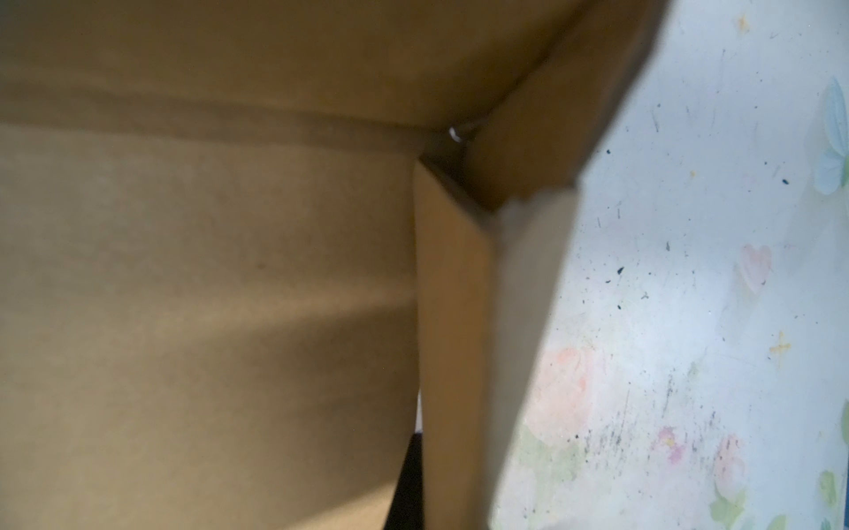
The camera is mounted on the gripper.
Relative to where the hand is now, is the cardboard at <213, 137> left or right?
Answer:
left
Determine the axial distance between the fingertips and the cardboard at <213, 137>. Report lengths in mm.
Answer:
20
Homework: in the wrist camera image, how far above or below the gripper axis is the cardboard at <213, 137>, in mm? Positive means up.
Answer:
83
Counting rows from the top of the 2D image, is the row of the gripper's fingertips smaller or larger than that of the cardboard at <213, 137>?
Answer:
larger
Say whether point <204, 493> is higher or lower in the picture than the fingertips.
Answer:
lower
